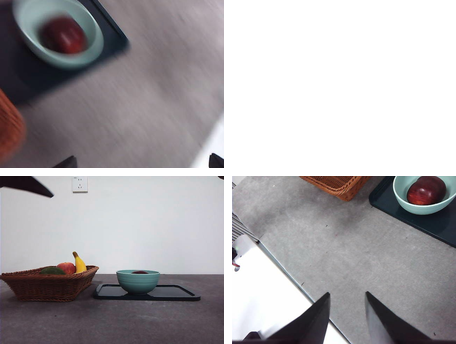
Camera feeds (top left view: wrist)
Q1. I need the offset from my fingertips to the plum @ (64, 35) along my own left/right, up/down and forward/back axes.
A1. left 4.9 inches / up 2.2 inches / forward 10.0 inches

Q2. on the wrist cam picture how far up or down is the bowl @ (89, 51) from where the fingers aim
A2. up 1.2 inches

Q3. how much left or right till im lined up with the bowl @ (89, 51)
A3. left 3.5 inches

